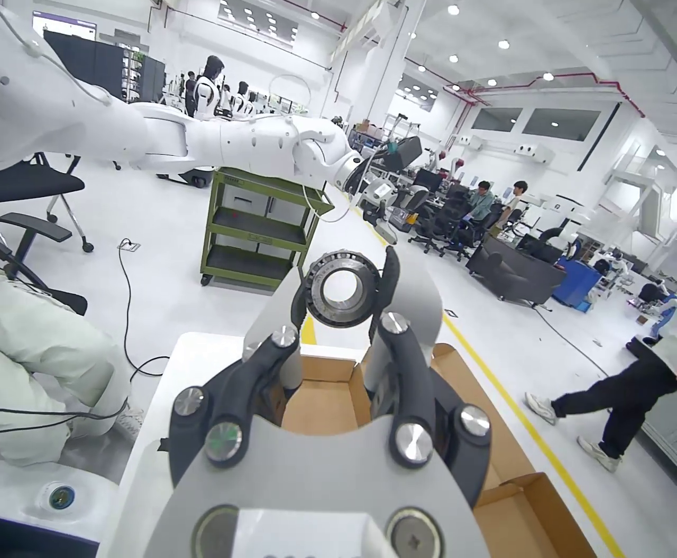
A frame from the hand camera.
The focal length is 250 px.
The point at (106, 370) has a depth from the camera of 62.7 centimeters.
In this image, the depth of the olive-green cart seen at (259, 232) is roughly 156.8 centimeters.
The point at (101, 133) appears at a camera distance of 30.8 centimeters.
Between the point at (292, 33) and the point at (381, 257), the lens is nearest to the point at (381, 257).
